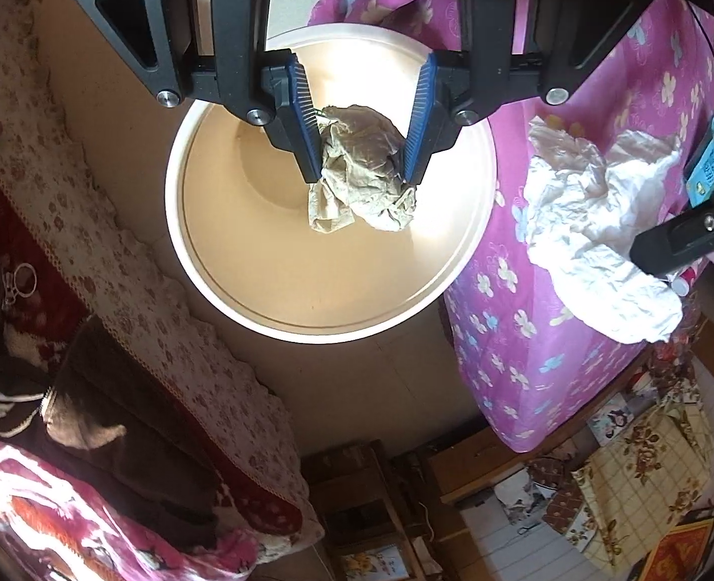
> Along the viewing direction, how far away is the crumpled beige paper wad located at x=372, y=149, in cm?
about 10.4 cm
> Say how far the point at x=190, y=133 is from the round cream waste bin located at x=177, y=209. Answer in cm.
about 5.3 cm
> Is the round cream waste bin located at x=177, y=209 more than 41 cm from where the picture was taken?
no
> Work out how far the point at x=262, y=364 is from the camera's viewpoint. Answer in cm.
about 80.8 cm
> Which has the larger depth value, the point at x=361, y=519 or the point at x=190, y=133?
the point at x=361, y=519
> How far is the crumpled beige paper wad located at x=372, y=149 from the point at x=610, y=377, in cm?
about 84.1 cm
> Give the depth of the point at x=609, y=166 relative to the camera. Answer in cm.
about 9.0 cm
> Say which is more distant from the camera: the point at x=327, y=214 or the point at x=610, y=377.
the point at x=610, y=377
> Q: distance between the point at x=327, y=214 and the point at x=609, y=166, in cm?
about 12.6 cm
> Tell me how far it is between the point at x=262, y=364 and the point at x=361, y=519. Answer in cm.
about 95.7 cm
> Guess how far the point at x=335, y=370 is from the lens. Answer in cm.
about 90.6 cm
